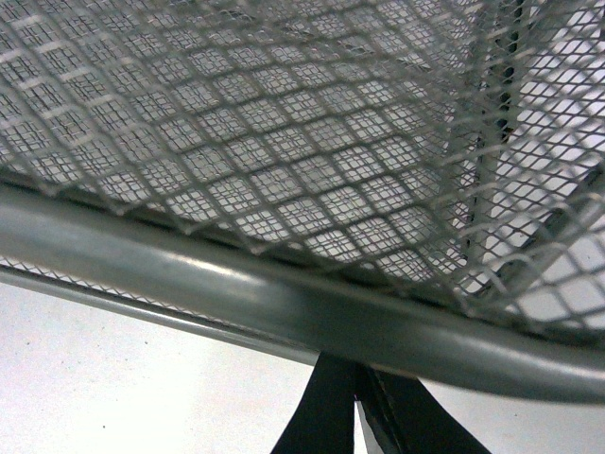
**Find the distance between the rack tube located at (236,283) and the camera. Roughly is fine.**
6 centimeters

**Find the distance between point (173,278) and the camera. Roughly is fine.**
6 centimeters

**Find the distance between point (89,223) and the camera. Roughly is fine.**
6 centimeters

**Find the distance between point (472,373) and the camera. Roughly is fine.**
6 centimeters

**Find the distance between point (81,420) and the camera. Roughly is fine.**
16 centimeters

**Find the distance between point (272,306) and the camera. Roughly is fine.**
6 centimeters

